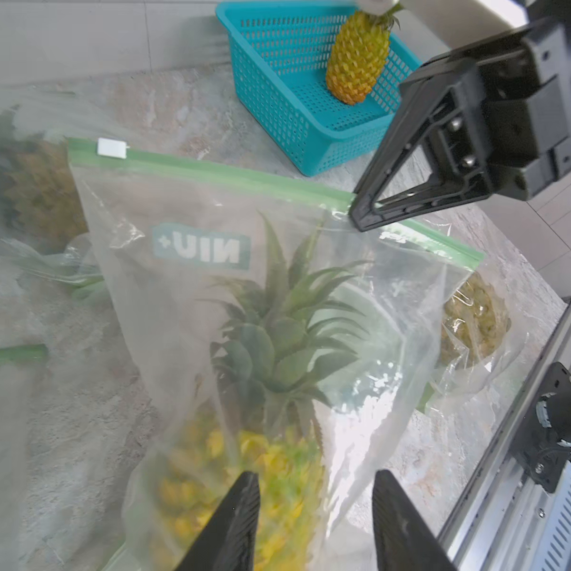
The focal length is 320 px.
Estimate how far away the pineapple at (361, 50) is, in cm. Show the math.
True size ~ 9.4 cm
Opposite edges: (334, 43), (386, 58)
Apparent size = sqrt((386 - 334)**2 + (58 - 43)**2) = 54 px
Depth = focal length * true size / apparent size = 320 * 9.4 / 54 = 55.7 cm
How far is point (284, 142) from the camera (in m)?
0.482
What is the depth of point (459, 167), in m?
0.182
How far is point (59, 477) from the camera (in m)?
0.253
